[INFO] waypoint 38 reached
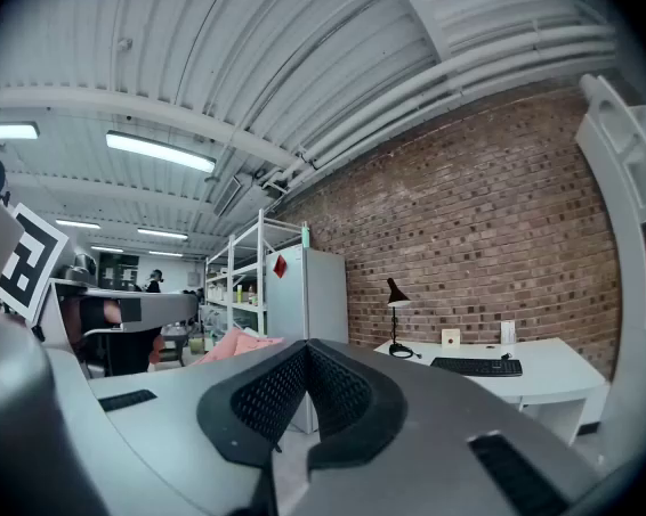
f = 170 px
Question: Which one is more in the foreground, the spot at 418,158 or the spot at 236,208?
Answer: The spot at 418,158

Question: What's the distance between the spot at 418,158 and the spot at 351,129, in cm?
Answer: 65 centimeters

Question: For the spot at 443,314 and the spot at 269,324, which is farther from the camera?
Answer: The spot at 269,324

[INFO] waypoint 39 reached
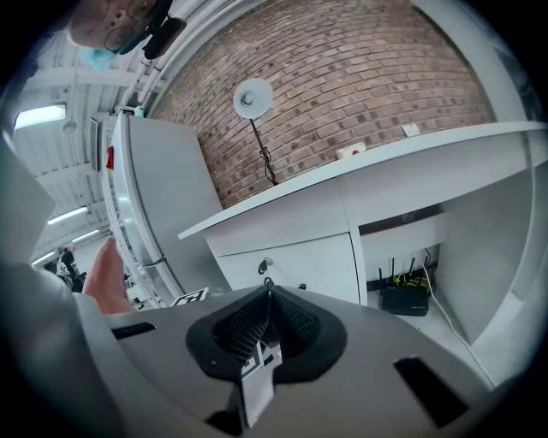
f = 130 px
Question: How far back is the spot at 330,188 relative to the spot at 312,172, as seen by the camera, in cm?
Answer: 5 centimeters

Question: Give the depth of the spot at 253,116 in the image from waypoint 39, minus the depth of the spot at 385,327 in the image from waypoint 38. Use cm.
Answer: -91 centimeters

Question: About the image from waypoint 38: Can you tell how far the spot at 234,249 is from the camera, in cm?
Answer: 232 centimeters

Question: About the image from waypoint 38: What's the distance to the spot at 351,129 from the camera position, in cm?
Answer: 137 centimeters

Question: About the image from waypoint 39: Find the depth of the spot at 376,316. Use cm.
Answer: 5 centimeters

